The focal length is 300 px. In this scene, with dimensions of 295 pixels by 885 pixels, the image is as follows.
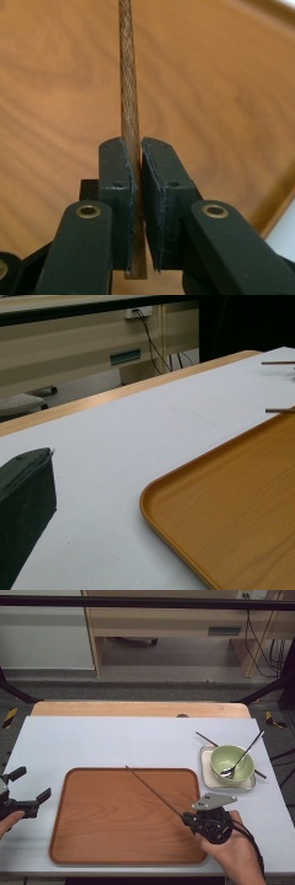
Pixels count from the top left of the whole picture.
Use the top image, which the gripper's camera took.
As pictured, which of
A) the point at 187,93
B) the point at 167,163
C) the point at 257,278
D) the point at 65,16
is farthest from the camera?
the point at 65,16

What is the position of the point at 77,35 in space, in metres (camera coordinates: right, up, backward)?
(-0.048, 0.077, -0.201)

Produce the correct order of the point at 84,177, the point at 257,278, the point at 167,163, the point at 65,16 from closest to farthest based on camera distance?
1. the point at 257,278
2. the point at 167,163
3. the point at 84,177
4. the point at 65,16

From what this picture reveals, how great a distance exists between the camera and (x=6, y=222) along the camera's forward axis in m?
0.144

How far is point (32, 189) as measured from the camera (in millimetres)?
152

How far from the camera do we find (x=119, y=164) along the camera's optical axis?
0.087 m

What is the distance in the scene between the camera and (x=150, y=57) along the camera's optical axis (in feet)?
0.646

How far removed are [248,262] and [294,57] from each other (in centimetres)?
18.4

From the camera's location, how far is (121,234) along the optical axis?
0.255 feet

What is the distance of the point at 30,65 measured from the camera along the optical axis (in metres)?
0.187

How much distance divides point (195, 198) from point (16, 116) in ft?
0.431

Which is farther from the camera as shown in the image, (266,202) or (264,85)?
(264,85)

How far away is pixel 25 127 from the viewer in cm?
16.7

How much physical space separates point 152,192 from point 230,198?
8.7 cm

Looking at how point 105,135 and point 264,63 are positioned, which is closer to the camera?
point 105,135

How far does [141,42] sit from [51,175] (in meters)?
0.108

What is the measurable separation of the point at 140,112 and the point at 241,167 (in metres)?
0.063

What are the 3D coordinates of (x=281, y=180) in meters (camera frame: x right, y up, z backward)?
(0.069, -0.017, -0.167)

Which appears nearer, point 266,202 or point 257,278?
point 257,278

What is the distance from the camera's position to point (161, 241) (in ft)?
0.260

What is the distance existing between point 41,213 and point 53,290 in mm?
107

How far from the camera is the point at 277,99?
0.623 feet

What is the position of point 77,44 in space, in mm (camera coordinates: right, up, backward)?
(-47, 70, -198)
